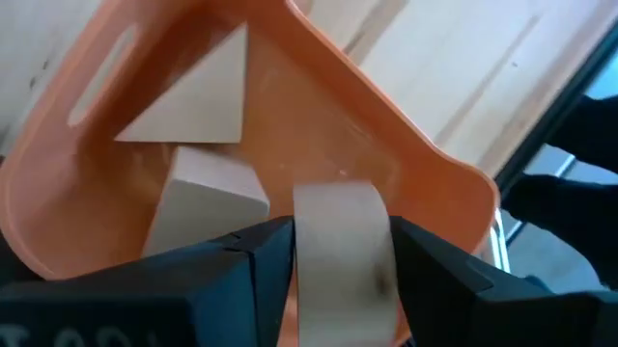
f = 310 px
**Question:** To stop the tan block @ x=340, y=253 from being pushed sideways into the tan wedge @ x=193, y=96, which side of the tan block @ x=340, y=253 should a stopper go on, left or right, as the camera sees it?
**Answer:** Left.

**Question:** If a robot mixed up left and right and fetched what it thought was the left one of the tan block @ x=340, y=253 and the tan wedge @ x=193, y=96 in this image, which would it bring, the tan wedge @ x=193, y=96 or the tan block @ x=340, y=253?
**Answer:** The tan block.

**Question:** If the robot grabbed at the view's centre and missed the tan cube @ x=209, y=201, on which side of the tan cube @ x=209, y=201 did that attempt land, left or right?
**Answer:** Right.

